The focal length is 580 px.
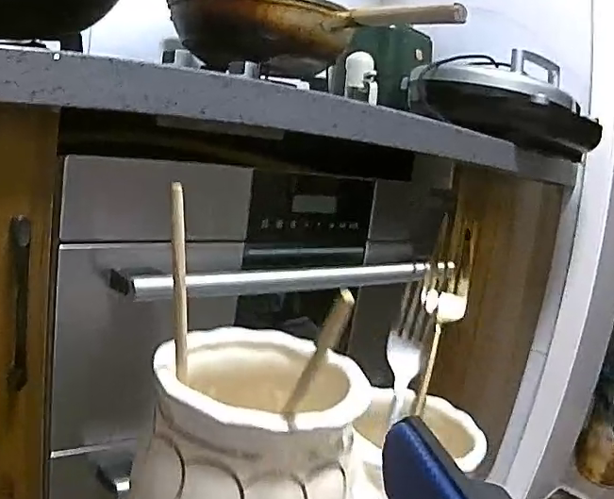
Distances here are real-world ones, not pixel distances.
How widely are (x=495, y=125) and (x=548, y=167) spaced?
0.18 meters

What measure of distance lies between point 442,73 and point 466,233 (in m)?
0.29

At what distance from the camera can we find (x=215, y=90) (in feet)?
1.64

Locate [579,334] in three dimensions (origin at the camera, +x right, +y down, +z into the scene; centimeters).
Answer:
(58.6, 16.6, 112.1)

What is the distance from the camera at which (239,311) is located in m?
0.61

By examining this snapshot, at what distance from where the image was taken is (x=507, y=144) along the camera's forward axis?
2.900 feet

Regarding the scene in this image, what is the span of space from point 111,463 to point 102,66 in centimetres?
39.1

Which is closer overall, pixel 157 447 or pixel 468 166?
pixel 157 447

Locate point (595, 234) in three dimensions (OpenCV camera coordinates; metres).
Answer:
(0.604, -0.034, 1.093)

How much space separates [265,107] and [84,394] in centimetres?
32.4

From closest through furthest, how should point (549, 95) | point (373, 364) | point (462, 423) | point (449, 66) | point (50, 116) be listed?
point (462, 423)
point (50, 116)
point (373, 364)
point (549, 95)
point (449, 66)

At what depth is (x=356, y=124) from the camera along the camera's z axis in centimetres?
63.2

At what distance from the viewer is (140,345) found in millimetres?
537

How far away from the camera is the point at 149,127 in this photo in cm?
56.1

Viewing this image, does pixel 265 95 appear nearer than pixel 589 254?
Yes

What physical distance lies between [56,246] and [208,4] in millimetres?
523

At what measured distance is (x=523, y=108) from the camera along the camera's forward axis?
2.885 feet

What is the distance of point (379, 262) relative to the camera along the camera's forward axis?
0.76 meters

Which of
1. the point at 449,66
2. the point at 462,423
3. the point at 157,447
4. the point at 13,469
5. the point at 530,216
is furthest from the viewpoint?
the point at 530,216

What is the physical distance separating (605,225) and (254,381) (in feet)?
3.44

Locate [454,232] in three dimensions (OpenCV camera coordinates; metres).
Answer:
(0.225, -0.026, 0.863)

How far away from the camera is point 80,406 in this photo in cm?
50.8

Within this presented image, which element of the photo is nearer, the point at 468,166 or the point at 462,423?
the point at 462,423
